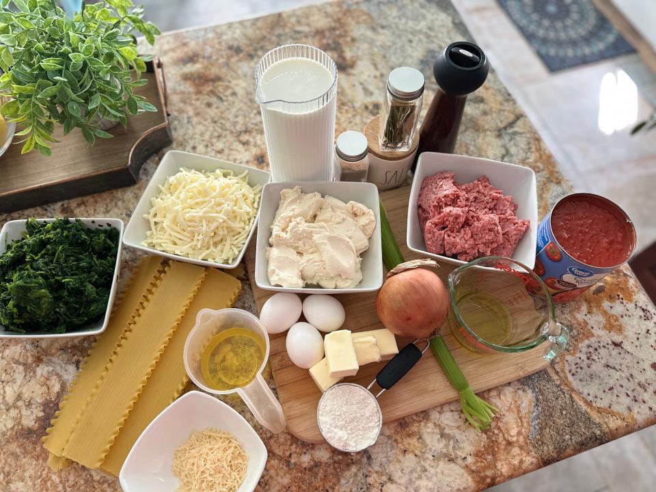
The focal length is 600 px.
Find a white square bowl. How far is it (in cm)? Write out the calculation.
Pixel: (160, 179)
Endpoints: (123, 236), (257, 168)
Span in pixels = √((257 − 123)² + (236 − 168)²) = 150 px
Real span ≈ 18.9 cm
Distance = focal length × real span / span in pixels = 600 × 18.9 / 150 = 75.6 cm
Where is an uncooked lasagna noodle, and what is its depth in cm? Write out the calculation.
Pixel: (169, 369)
Endpoints: (108, 471), (231, 270)
Span in pixels = √((231 − 108)² + (471 − 270)²) = 236 px
Real span ≈ 26.2 cm
Distance = focal length × real span / span in pixels = 600 × 26.2 / 236 = 66.6 cm
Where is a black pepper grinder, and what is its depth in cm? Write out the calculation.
Pixel: (452, 96)
Endpoints: (413, 169), (471, 44)
Span in pixels = √((471 − 413)² + (169 − 44)²) = 138 px
Real span ≈ 15.8 cm
Distance = focal length × real span / span in pixels = 600 × 15.8 / 138 = 68.7 cm
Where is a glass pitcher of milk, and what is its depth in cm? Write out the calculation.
Pixel: (297, 111)
Endpoints: (293, 44), (303, 180)
Span in pixels = √((303 − 293)² + (180 − 44)²) = 136 px
Real span ≈ 15.3 cm
Distance = focal length × real span / span in pixels = 600 × 15.3 / 136 = 67.5 cm
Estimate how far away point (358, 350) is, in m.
0.652
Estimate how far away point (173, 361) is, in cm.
67.4
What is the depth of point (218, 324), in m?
0.645
